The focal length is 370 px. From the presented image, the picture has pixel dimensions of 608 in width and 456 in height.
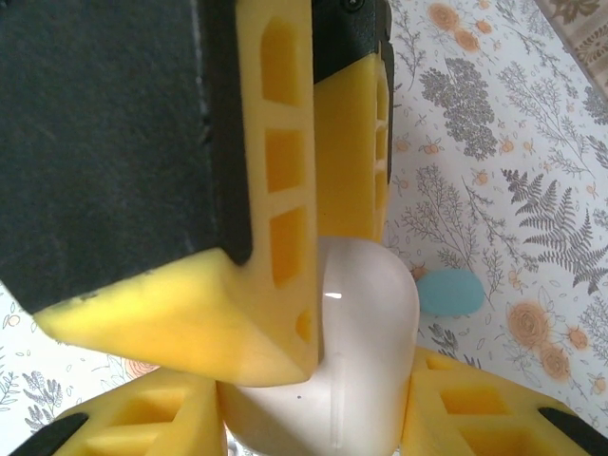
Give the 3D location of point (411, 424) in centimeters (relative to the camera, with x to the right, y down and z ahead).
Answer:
(1.7, 3.2, 5.9)

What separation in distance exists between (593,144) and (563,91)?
0.249 ft

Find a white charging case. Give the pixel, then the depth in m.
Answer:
(366, 313), 0.065 m

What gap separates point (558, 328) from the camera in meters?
0.361

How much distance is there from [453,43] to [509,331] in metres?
0.333

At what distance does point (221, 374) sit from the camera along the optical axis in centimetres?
6.1

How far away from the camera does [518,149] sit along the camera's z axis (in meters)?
0.416

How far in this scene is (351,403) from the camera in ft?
0.220

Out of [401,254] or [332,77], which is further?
[401,254]

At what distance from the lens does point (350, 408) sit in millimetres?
67

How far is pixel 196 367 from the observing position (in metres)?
0.058

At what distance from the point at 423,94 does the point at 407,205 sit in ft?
0.448

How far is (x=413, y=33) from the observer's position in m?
0.432

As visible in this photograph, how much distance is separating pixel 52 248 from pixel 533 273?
0.422 metres

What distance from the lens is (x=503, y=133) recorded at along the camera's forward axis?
0.417 m

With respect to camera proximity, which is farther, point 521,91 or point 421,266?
point 521,91

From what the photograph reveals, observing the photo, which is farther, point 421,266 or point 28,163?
point 421,266

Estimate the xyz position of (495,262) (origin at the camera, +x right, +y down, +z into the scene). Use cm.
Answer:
(18.8, 3.5, 36.7)
